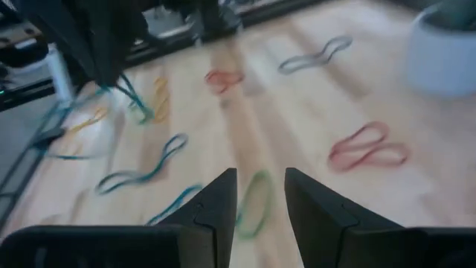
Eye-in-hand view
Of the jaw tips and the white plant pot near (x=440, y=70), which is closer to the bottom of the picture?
The jaw tips are closer to the bottom edge than the white plant pot near (x=440, y=70).
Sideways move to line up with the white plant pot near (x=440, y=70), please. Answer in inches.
That's 9.0 in to the right.
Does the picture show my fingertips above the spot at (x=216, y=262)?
Yes.
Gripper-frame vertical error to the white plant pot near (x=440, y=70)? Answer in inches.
It's 1.1 in up.
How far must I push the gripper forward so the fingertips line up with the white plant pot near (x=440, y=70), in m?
Roughly 0.197 m.
